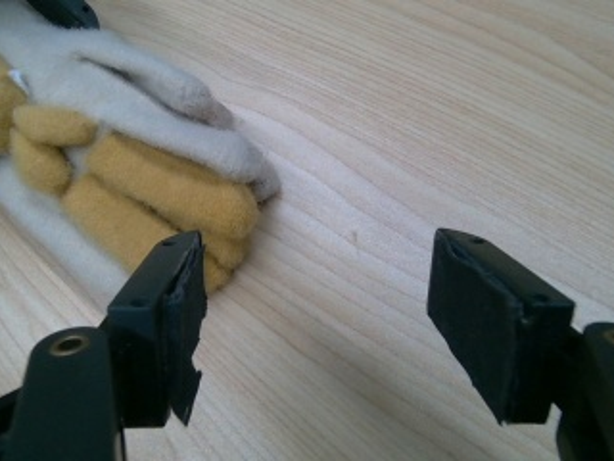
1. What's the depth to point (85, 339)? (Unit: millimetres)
63 millimetres
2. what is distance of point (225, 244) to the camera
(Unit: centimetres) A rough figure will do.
15 centimetres
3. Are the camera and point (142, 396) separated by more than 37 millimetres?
Yes
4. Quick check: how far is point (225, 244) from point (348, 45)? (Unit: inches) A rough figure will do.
5 inches
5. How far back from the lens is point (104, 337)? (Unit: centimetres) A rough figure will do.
6 centimetres
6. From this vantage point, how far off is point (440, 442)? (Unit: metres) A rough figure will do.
0.13 metres
